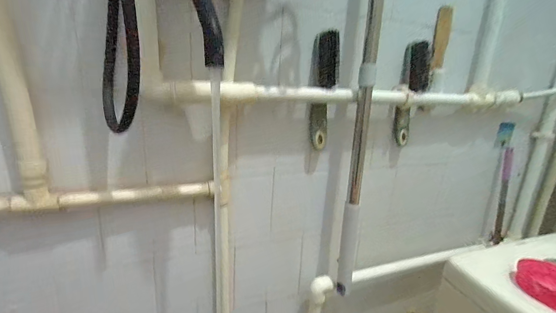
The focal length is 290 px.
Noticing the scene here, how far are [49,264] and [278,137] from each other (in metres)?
0.446

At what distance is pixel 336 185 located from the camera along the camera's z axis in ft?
1.975

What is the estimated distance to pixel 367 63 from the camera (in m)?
0.497

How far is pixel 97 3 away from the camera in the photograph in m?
0.394

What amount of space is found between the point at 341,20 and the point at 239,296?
586 millimetres

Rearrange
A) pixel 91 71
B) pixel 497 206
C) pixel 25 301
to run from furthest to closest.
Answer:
pixel 497 206
pixel 25 301
pixel 91 71

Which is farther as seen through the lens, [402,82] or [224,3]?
[402,82]

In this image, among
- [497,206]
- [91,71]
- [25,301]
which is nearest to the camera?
[91,71]

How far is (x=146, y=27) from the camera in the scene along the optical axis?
0.400 meters

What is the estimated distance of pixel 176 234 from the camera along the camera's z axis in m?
0.527

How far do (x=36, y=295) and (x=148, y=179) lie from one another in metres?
0.280

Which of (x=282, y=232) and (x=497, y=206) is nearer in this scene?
(x=282, y=232)

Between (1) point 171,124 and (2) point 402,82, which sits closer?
(1) point 171,124

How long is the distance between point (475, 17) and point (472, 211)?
54.6cm

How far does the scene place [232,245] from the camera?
1.874 feet

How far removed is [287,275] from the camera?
642mm

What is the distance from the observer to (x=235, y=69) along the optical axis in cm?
46.2

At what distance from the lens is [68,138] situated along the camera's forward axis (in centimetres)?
42.3

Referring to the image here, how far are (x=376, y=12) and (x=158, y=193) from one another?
46.6 cm

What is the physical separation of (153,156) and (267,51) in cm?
26.2

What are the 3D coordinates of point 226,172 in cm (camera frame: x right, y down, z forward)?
(-8.9, 2.8, 49.7)

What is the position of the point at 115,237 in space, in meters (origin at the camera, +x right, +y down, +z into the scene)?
(-0.276, 0.138, 0.487)

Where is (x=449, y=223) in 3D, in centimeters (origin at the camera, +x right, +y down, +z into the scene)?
(55.7, 21.6, 93.0)
